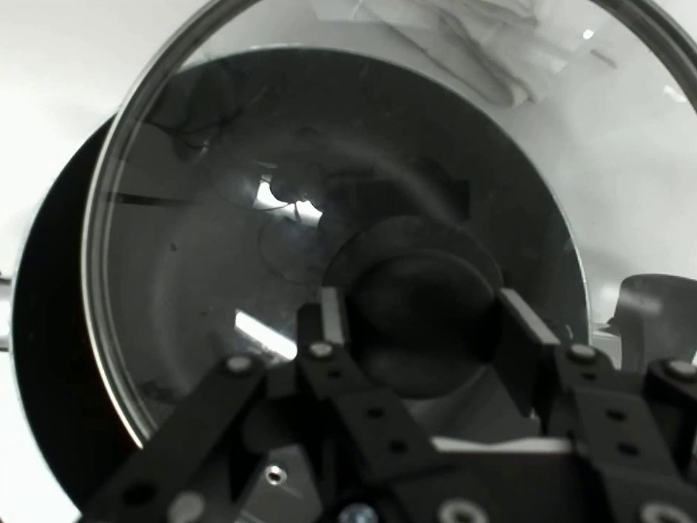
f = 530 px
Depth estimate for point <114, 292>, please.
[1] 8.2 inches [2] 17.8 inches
[1] 8.2 inches
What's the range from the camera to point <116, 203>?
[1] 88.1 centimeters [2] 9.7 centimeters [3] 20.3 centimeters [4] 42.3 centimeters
[3] 20.3 centimeters
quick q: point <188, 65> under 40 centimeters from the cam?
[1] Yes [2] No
[1] Yes
